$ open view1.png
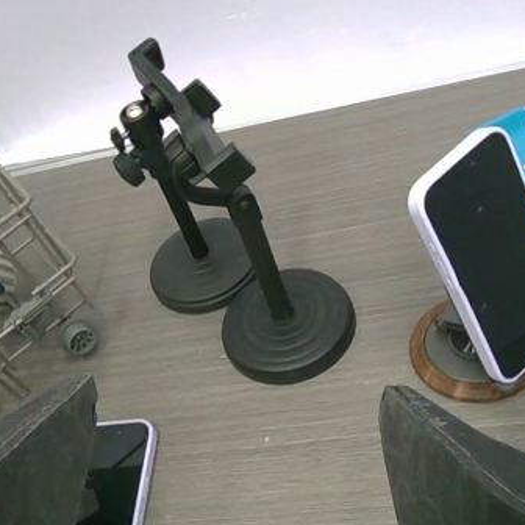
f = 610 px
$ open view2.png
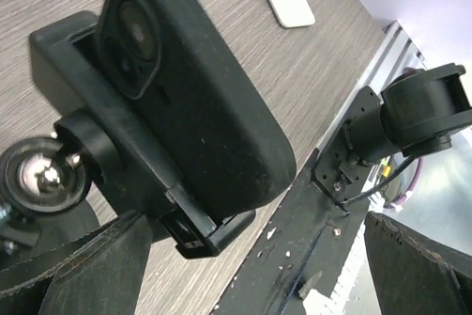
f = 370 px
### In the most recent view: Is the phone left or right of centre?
left

